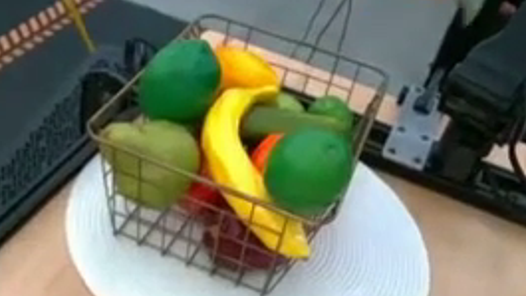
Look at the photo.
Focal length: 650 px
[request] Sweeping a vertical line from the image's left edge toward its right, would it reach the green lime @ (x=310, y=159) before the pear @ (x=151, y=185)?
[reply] no
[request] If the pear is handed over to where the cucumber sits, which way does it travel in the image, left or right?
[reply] right
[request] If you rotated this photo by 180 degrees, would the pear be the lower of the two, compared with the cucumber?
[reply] no
